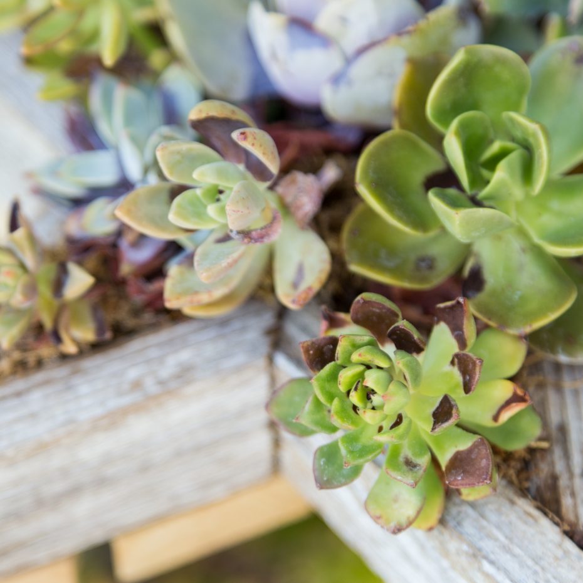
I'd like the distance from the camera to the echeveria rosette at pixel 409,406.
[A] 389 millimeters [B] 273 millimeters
[B]

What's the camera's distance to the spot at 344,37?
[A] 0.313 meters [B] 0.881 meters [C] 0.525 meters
[A]

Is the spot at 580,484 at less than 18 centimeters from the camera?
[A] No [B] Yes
[A]

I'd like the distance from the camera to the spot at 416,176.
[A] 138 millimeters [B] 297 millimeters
[B]

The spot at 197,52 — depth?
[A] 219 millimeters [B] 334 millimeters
[B]

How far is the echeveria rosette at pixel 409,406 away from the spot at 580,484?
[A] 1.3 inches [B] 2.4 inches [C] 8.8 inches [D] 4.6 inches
[B]

